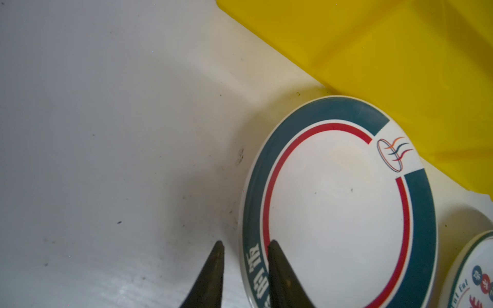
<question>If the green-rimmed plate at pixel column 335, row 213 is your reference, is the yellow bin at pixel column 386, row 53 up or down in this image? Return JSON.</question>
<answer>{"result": "up"}</answer>
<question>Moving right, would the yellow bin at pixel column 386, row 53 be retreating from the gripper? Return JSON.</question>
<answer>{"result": true}</answer>
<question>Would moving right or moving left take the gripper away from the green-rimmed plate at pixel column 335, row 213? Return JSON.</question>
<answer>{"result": "left"}</answer>
